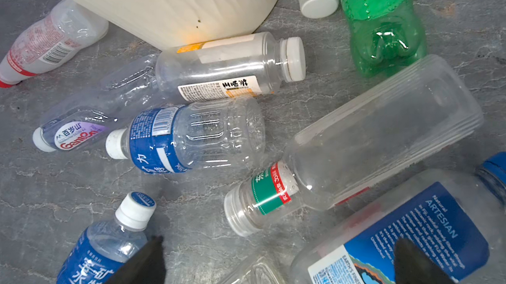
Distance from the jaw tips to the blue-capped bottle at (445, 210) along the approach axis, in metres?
0.058m
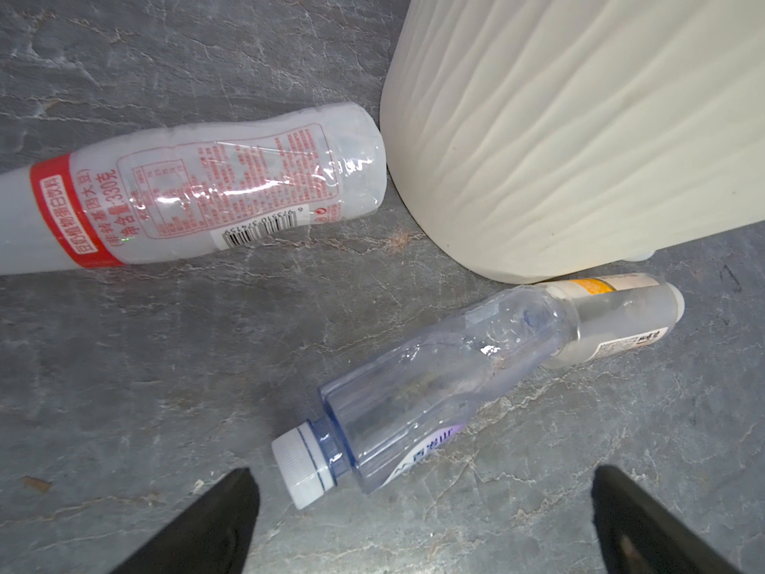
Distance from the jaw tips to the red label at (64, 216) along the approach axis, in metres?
0.071m
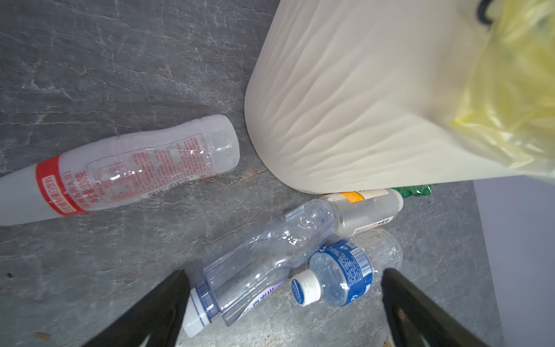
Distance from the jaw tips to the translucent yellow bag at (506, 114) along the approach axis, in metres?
0.010m
